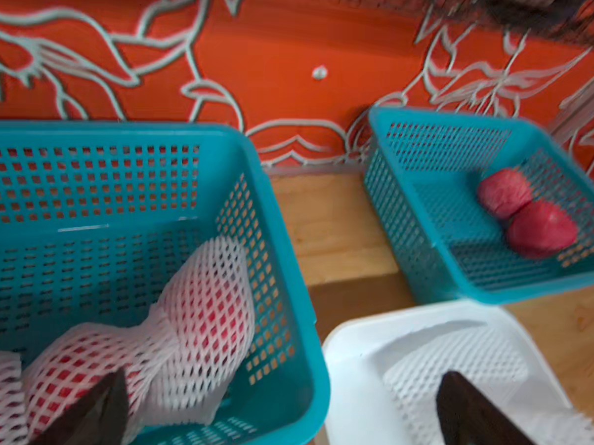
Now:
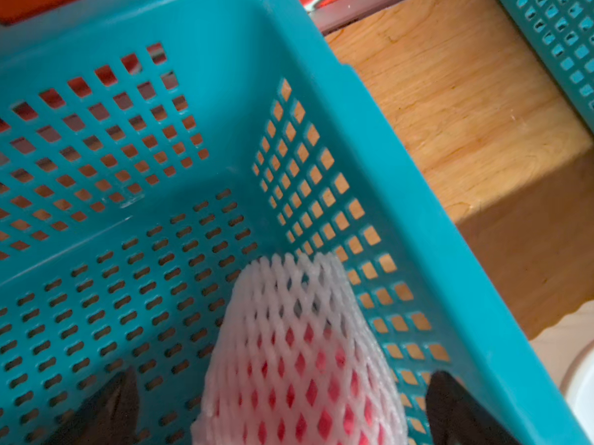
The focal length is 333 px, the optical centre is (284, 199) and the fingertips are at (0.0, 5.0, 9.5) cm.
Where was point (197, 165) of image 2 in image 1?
[188, 208]
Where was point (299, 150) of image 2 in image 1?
[241, 203]
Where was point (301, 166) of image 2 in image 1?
[239, 210]
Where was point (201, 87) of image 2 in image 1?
[206, 169]
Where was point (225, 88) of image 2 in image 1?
[216, 173]
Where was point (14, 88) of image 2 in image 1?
[127, 141]
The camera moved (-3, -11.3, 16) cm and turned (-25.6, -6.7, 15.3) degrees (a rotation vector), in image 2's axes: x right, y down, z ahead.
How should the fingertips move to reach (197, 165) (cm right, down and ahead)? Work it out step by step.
Same point in image 1: (188, 208)
Lens distortion: small
Corrected for the turn = (188, 208) rotated by (25.6, 6.7, -15.3) degrees = (209, 76)
Disparity in y = 76 − 165 = -89 px
Pixels from centre = 76 − 199 = -123 px
Depth = (focal length × move down − pixels from centre × move ahead) ÷ disparity = (333 × (-11.3) − (-123) × 16) ÷ (-89) = (-3762.9 − (-1968)) ÷ (-89) = -1794.9 ÷ (-89) = 20.2 cm
Right of the camera = (x − centre x) × depth ÷ focal length = (197 − 284) × 20.2 ÷ 333 = -5.3 cm
Down from the camera = (y − centre y) × depth ÷ focal length = (165 − 199) × 20.2 ÷ 333 = -2.1 cm
From the fingertips = (right, down, depth) − fingertips = (-5.3, -2.1, 20.2) − (0.0, 5.0, 9.5) = (-5.3, -7.1, 10.7) cm
Is that point where the fingertips would close? no
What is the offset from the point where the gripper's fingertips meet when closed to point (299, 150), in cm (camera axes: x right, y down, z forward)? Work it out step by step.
Same point in image 1: (241, 203)
Lens distortion: small
Corrected for the turn = (241, 203) rotated by (25.6, 6.7, -15.3) degrees = (260, 54)
Disparity in y = 54 − 150 = -96 px
Pixels from centre = 54 − 199 = -145 px
Depth = (focal length × move down − pixels from centre × move ahead) ÷ disparity = (333 × (-11.3) − (-145) × 16) ÷ (-96) = (-3762.9 − (-2320)) ÷ (-96) = -1442.9 ÷ (-96) = 15.0 cm
Right of the camera = (x − centre x) × depth ÷ focal length = (299 − 284) × 15.0 ÷ 333 = 0.7 cm
Down from the camera = (y − centre y) × depth ÷ focal length = (150 − 199) × 15.0 ÷ 333 = -2.2 cm
From the fingertips = (right, down, depth) − fingertips = (0.7, -2.2, 15.0) − (0.0, 5.0, 9.5) = (0.7, -7.2, 5.5) cm
Is that point where the fingertips would close? no
